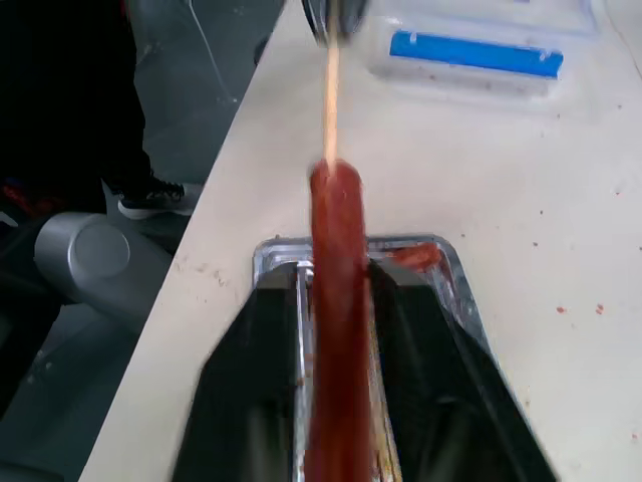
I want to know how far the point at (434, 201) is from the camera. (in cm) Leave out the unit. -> 30.0
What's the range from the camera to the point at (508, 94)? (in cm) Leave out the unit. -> 37.9
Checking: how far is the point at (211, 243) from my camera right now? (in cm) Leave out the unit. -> 26.0
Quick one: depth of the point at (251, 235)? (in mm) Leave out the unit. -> 267
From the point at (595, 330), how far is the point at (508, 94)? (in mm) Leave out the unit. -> 233
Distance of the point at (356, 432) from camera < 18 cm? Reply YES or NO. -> YES.
